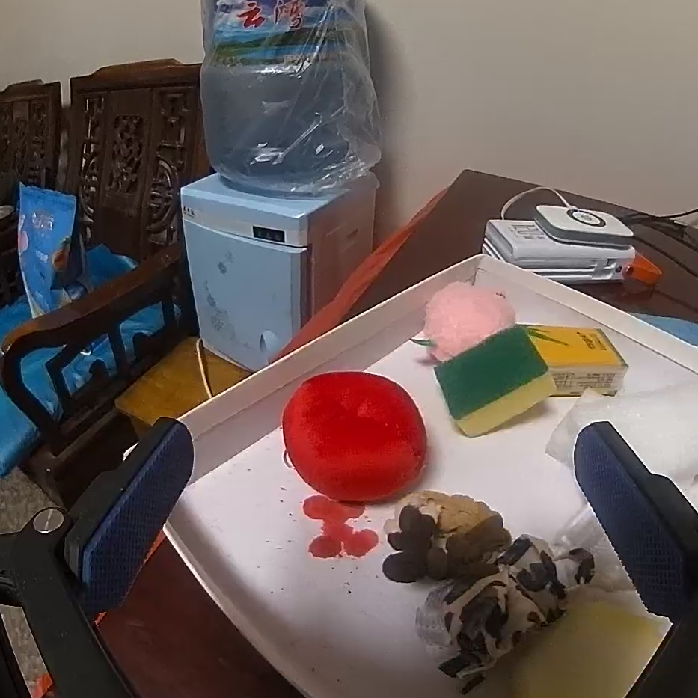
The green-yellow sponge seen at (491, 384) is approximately 57 mm in width.
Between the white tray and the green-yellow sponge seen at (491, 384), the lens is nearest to the white tray.
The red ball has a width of 64 mm.
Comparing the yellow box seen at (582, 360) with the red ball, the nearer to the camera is the red ball.
